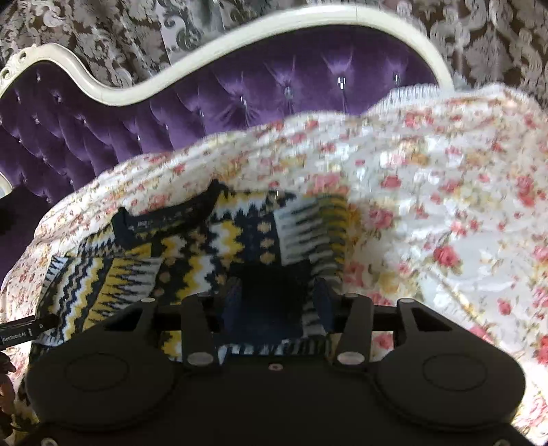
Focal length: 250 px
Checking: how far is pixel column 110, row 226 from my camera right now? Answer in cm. About 32.6 cm.
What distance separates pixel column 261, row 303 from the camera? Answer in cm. About 16.8 cm.
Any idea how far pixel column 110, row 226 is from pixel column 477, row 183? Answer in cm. About 47.5 cm.
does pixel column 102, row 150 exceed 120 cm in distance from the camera No.
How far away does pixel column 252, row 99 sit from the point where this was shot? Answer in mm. About 413 mm.
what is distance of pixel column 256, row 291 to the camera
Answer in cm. About 17.6 cm.
